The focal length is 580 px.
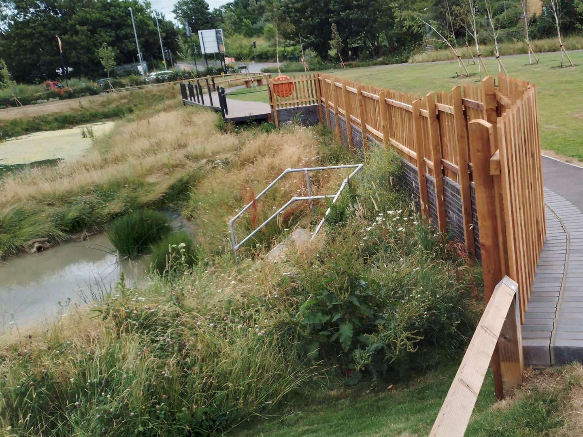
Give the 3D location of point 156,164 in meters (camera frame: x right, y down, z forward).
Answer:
(-3.66, -1.46, 15.83)

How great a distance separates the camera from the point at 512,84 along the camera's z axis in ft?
16.5

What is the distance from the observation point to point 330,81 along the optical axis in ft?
52.0

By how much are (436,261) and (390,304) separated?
896 mm

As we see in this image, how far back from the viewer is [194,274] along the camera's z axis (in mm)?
6797

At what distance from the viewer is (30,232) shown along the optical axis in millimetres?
12753

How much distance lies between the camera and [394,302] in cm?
486

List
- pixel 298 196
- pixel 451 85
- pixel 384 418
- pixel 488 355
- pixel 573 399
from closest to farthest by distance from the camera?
pixel 488 355 < pixel 573 399 < pixel 384 418 < pixel 298 196 < pixel 451 85

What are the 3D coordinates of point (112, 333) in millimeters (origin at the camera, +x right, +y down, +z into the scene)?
(-1568, 1011, 5144)

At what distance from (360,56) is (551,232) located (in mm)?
50115

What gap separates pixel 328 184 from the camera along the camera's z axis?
10050 millimetres

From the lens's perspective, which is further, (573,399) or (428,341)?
(428,341)

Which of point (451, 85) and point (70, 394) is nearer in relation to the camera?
point (70, 394)

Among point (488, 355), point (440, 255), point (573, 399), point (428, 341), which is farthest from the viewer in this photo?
point (440, 255)

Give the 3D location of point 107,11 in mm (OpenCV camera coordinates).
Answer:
(-24650, -27630, 78370)

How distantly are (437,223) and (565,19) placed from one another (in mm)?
37969

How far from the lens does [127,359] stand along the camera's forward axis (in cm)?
469

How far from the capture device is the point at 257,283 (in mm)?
5839

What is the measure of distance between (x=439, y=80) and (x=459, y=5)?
25.7m

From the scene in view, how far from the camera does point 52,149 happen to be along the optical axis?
25.9m

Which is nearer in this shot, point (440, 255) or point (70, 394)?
point (70, 394)

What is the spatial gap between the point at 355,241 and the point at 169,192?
8.78 metres

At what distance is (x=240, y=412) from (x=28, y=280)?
8045 mm
